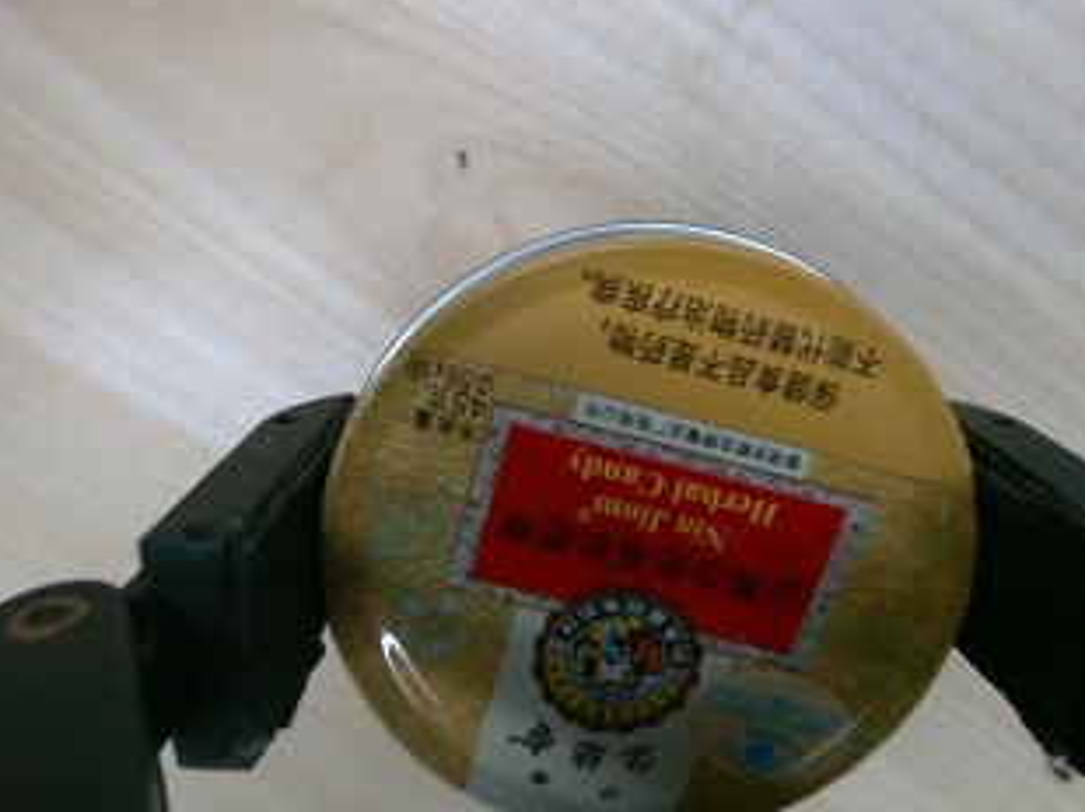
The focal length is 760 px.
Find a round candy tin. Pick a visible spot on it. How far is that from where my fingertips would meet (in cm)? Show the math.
Where the fingertips would meet: at (622, 435), depth ≈ 11.2 cm
Round candy tin: at (649, 523), depth ≈ 6.8 cm
Forward = object depth − fingertip depth = 6.8 − 11.2 = -4.4 cm
Right of the fingertips ≈ -0.1 cm
Down from the fingertips ≈ 0.5 cm
Distance = √(forward² + right² + down²) = √((-4.4)² + (-0.1)² + 0.5²) = 4.4 cm
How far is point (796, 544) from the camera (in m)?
0.069
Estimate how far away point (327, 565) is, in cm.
7.1
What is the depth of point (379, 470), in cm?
6.8
